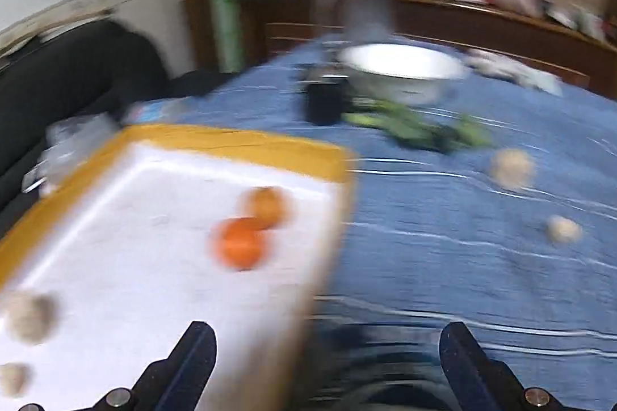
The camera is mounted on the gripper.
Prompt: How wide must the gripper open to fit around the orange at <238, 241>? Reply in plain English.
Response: The orange at <238, 241> measures 30 mm across.

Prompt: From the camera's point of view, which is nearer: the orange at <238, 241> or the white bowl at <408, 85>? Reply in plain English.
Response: Comparing the orange at <238, 241> with the white bowl at <408, 85>, the nearer to the camera is the orange.

